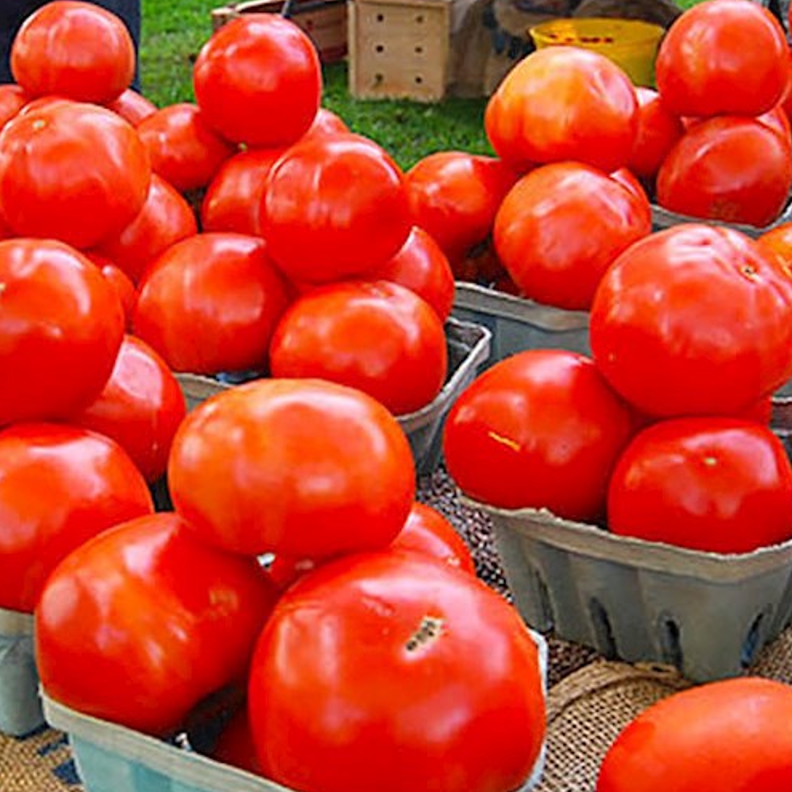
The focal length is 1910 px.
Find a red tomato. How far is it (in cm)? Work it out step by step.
Position in the image: (399, 688)
Endpoints: (256, 658), (544, 724)
Span in pixels = √((544 - 256)² + (724 - 658)²) = 295 px
Physical span ≈ 9.3 cm
Depth = focal length × physical span / span in pixels = 1910 × 9.3 / 295 = 60.2 cm
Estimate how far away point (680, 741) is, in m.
0.60
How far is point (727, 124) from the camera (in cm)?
82.4
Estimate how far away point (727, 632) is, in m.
0.68
